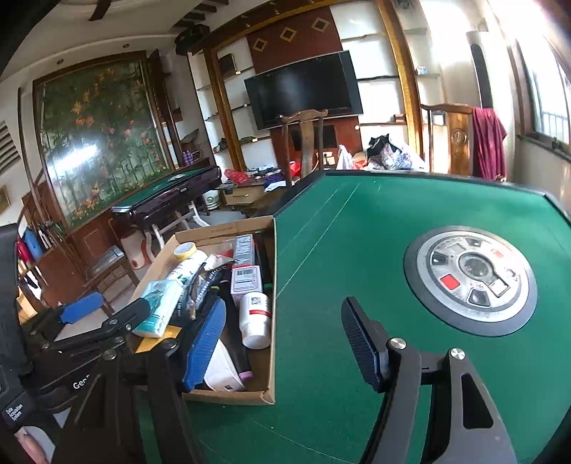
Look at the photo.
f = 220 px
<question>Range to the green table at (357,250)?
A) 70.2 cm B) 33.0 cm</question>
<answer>B) 33.0 cm</answer>
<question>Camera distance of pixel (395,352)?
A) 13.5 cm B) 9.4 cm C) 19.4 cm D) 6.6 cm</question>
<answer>D) 6.6 cm</answer>
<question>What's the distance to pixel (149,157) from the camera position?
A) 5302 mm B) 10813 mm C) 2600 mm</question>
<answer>C) 2600 mm</answer>
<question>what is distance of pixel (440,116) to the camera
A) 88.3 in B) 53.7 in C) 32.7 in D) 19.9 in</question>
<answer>B) 53.7 in</answer>
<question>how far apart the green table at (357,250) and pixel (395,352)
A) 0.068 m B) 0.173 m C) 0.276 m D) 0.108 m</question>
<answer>C) 0.276 m</answer>
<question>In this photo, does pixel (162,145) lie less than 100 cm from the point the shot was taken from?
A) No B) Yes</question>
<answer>A) No</answer>
